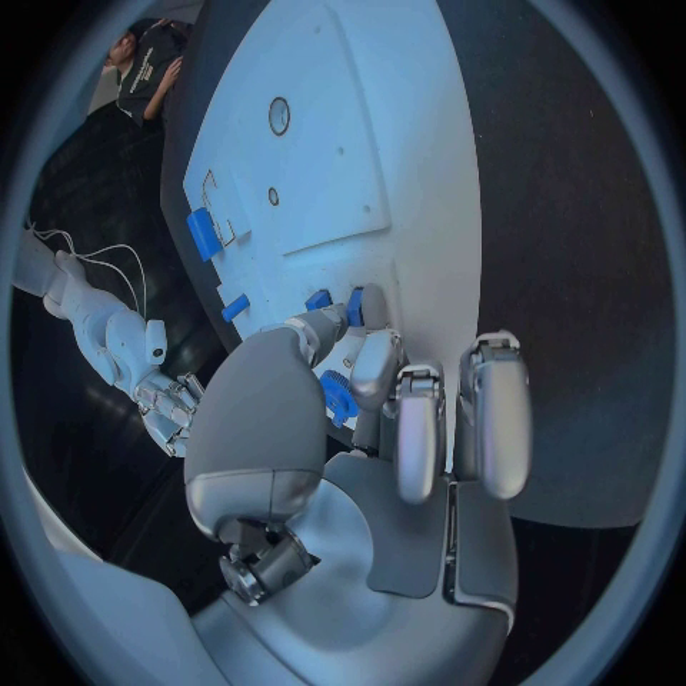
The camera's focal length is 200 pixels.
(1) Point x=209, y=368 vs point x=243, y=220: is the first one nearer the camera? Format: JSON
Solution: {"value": false}
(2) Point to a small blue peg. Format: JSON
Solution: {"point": [337, 396]}
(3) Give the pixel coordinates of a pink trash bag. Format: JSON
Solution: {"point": null}
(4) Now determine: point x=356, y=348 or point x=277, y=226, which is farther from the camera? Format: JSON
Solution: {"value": "point x=356, y=348"}
